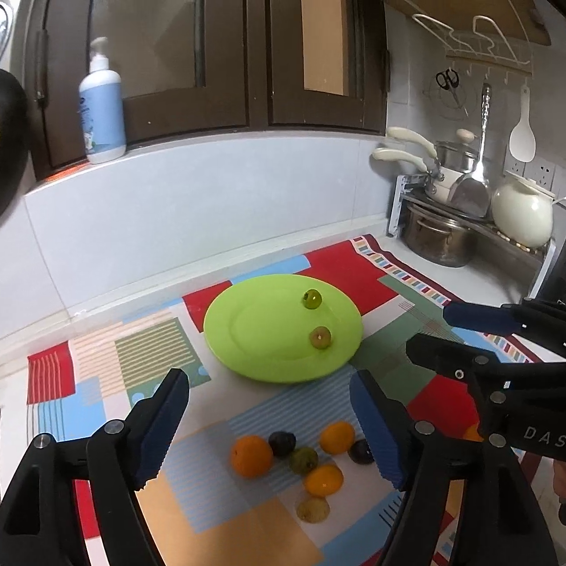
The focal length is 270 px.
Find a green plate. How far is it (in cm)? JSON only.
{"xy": [258, 326], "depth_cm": 38.5}
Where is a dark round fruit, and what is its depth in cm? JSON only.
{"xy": [283, 442], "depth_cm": 22.9}
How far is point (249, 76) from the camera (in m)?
0.350
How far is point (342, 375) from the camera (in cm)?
31.8
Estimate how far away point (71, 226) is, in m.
0.286
